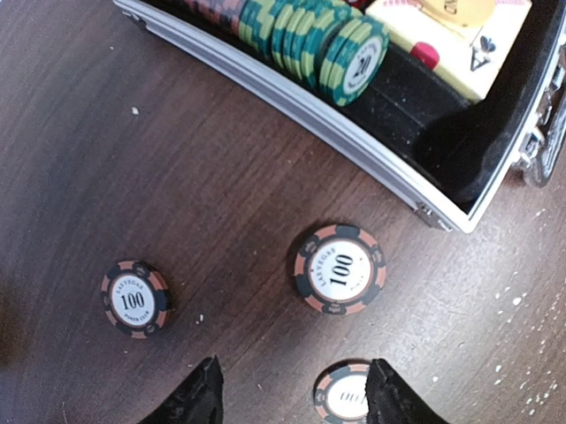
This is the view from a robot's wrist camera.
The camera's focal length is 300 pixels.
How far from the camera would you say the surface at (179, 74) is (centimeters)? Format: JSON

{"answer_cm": 13.6}

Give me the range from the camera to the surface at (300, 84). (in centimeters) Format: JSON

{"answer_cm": 11.1}

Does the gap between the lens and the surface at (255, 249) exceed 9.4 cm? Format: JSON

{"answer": true}

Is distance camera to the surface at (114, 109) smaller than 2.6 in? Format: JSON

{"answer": false}

